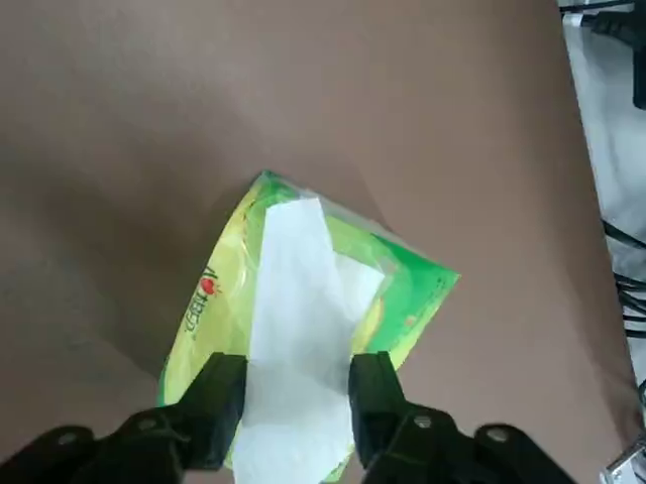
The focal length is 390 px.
Pixel <117, 63> is at a depth of 6 inches.
Between the white tissue at <297, 354> and pixel <70, 409>, the object deeper in the scene is pixel <70, 409>.
Looking through the camera, pixel <257, 417> is about 6 inches away.
As for pixel <515, 259> and pixel <37, 57>, the farther away is pixel <515, 259>.
The camera is separated from pixel <169, 362> by 7 inches.
The segment joining pixel <257, 417> and the white tissue at <297, 354> has a length of 1 inch.
The scene depth at pixel <410, 272> is 7 inches.
